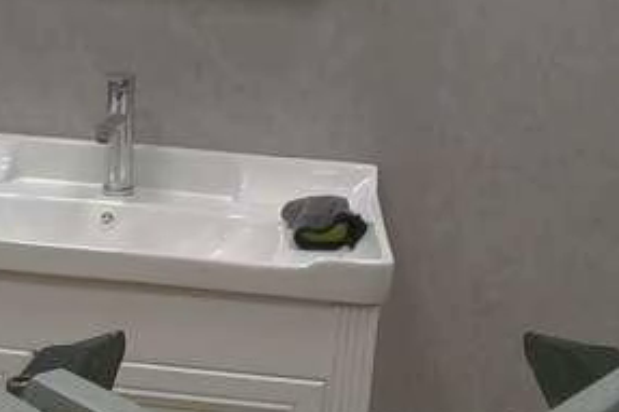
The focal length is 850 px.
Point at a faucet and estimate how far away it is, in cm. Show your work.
Position in the image: (115, 132)
Opposite edges: (115, 74), (115, 195)
Size in the image = 195 - 74 = 121 px
Actual size ≈ 18.6 cm
Depth = focal length × actual size / size in the image = 850 × 18.6 / 121 = 130.7 cm
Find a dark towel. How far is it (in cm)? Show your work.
Position in the image: (322, 223)
Opposite edges: (287, 223), (365, 223)
Size in the image = 365 - 287 = 78 px
Actual size ≈ 10.3 cm
Depth = focal length × actual size / size in the image = 850 × 10.3 / 78 = 112.2 cm
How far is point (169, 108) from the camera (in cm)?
134.3
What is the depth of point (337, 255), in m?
1.055
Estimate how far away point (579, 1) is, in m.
1.275
